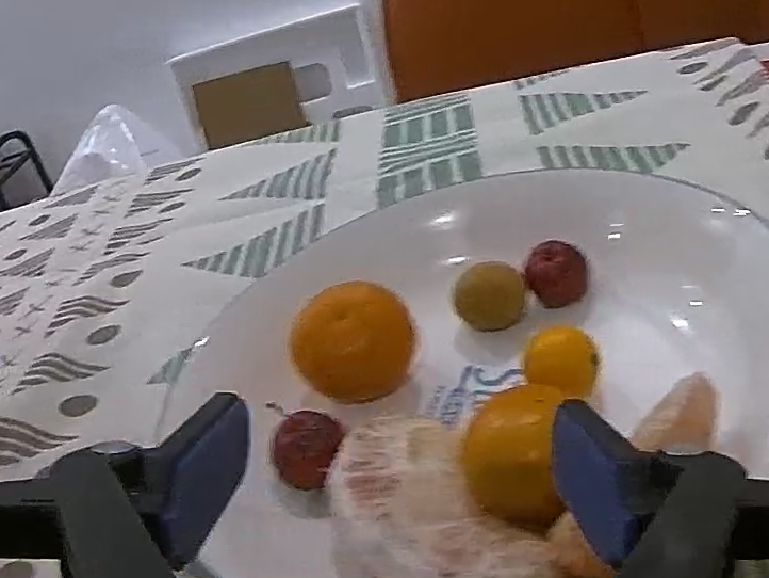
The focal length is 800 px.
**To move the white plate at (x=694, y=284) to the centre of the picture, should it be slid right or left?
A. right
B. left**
B. left

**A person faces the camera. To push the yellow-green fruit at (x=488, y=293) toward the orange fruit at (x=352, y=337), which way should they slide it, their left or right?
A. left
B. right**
B. right

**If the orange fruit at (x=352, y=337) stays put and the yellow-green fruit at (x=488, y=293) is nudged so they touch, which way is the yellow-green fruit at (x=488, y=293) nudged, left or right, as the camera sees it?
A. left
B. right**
A. left

